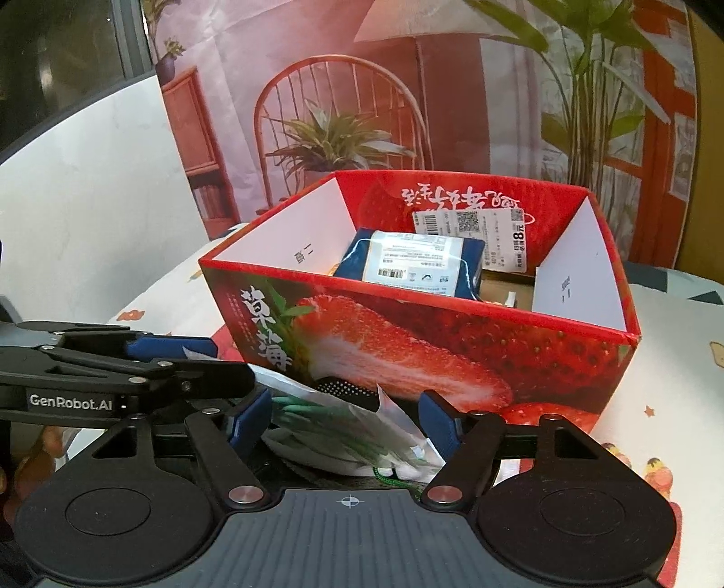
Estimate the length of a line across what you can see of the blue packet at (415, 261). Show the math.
Physical size ≈ 13.7 cm
Edges: (345, 253), (481, 270)
Size in pixels = √((481 - 345)² + (270 - 253)²) = 137 px
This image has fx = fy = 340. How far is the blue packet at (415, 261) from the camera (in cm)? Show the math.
Distance = focal length × physical size / size in pixels = 340 × 13.7 / 137 = 34.0 cm
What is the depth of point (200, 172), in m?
0.90
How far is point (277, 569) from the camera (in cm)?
3.9
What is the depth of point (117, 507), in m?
0.04
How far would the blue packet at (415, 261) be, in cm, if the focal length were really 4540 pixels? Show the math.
Distance = focal length × physical size / size in pixels = 4540 × 13.7 / 137 = 454.0 cm
